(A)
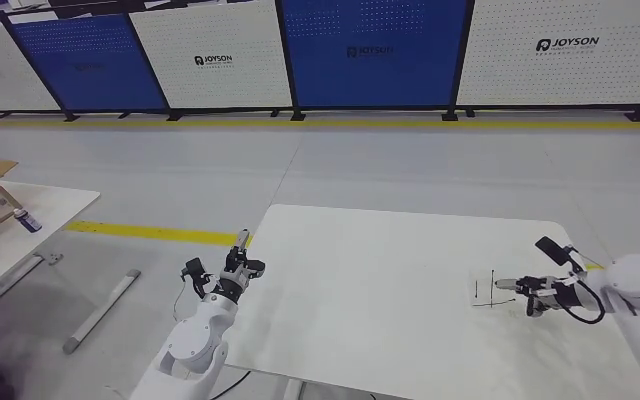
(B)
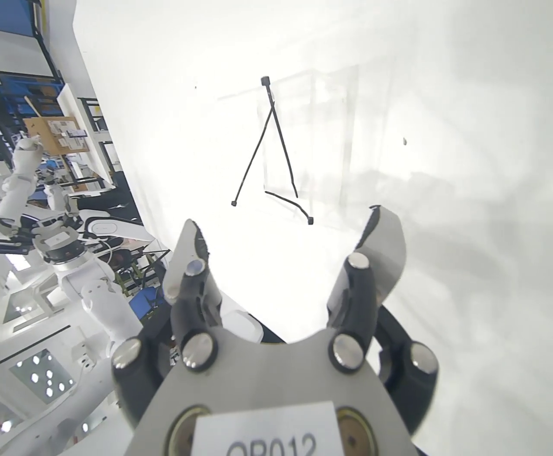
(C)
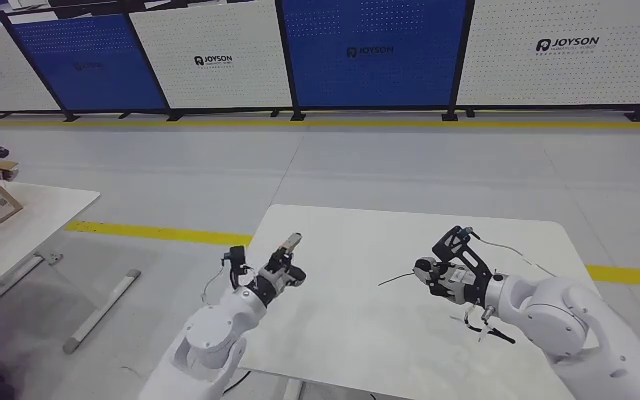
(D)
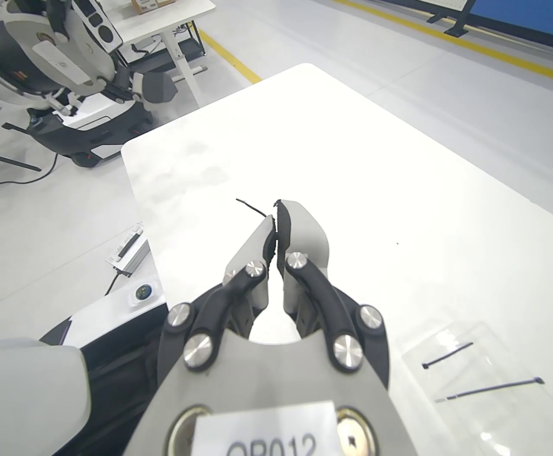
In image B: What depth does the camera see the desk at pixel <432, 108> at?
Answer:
around 107 mm
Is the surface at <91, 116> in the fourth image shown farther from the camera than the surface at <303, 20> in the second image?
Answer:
yes
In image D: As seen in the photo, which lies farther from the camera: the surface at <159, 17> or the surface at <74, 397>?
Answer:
the surface at <159, 17>
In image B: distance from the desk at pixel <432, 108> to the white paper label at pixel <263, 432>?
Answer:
around 153 mm
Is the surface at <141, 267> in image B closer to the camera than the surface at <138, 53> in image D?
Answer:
no
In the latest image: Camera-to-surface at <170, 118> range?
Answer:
around 1714 mm
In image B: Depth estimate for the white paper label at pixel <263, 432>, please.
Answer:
around 43 mm
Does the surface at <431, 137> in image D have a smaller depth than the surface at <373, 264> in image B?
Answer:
no
